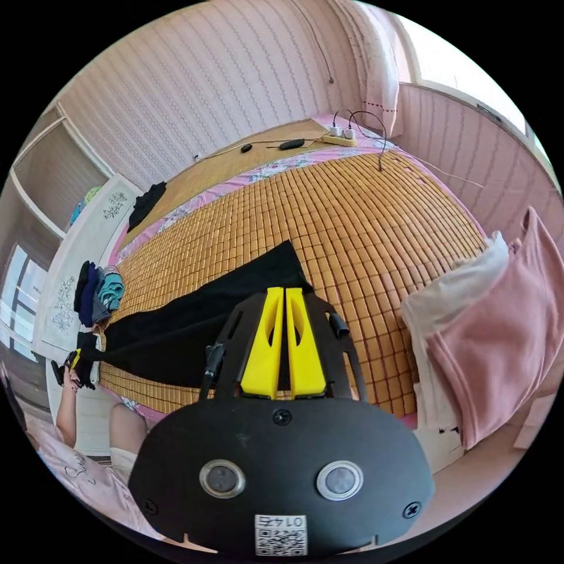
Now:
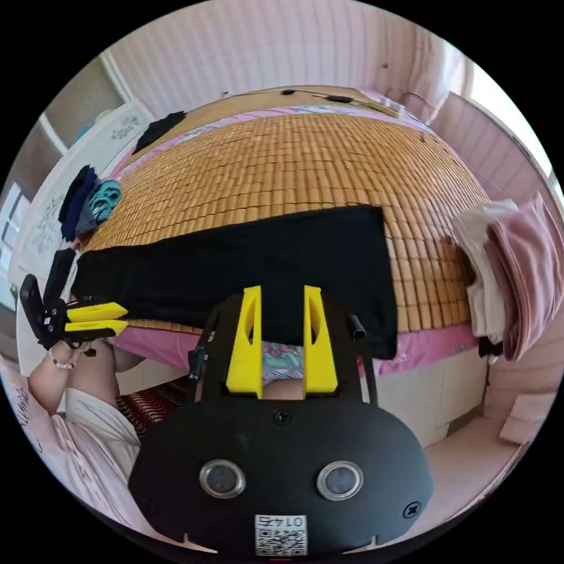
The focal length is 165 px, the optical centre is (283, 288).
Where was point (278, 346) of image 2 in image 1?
hidden
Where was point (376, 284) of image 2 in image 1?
hidden
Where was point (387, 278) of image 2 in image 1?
hidden
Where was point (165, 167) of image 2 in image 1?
[154, 262]
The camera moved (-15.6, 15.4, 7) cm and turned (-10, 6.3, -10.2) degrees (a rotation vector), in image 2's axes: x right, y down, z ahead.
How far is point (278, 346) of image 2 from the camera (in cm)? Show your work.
Same point in image 1: hidden, so can't triangulate
Depth by eye ≈ 22.3 cm
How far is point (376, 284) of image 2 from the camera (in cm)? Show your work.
Same point in image 1: hidden, so can't triangulate
Depth by eye ≈ 22.7 cm
